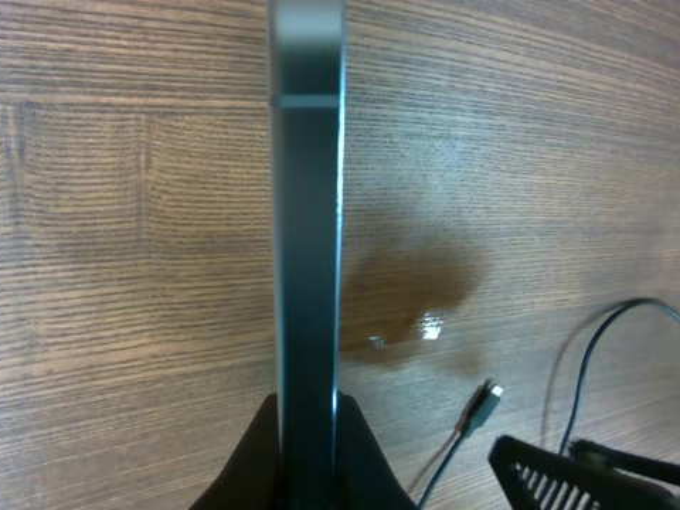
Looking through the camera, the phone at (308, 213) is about 5.5 centimeters away.
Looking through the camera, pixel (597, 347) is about 35.0 centimeters away.
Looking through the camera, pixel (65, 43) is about 12.9 centimeters away.
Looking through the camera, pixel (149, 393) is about 18.3 centimeters away.
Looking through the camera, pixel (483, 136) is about 21.9 centimeters away.
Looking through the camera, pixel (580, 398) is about 36.5 centimeters away.
